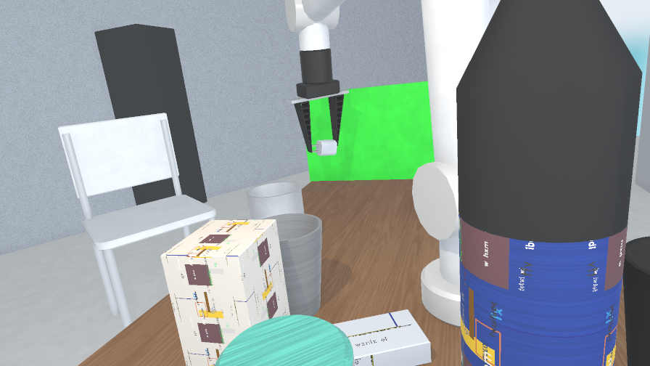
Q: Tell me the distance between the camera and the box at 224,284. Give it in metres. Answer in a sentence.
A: The depth of the box at 224,284 is 0.296 m.
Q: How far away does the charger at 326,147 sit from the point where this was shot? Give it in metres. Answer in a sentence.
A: The distance between the lens and the charger at 326,147 is 0.807 m.
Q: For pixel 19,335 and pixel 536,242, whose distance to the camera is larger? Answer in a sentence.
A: Of the pair pixel 19,335 and pixel 536,242, the one farther out is pixel 19,335.
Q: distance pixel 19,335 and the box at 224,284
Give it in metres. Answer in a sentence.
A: A straight line from pixel 19,335 to the box at 224,284 would be 1.930 m long.
